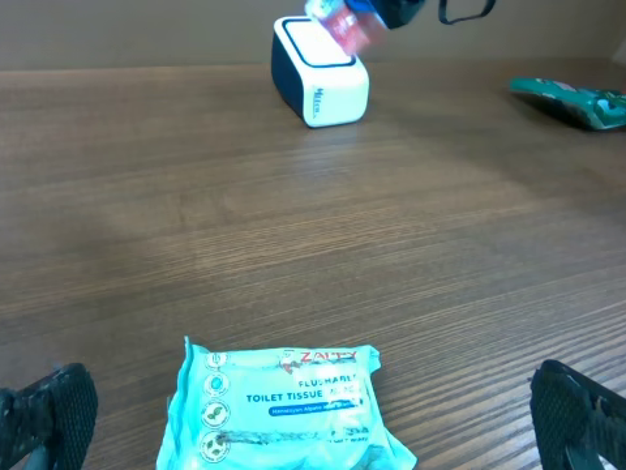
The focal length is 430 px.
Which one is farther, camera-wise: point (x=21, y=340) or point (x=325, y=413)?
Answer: point (x=21, y=340)
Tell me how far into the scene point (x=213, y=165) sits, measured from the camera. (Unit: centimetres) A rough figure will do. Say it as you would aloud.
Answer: forty-two centimetres
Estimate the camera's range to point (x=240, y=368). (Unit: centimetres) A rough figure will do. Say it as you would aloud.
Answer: twenty-three centimetres
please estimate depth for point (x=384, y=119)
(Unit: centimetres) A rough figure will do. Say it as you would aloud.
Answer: fifty-four centimetres
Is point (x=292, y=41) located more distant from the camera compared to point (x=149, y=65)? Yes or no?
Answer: no
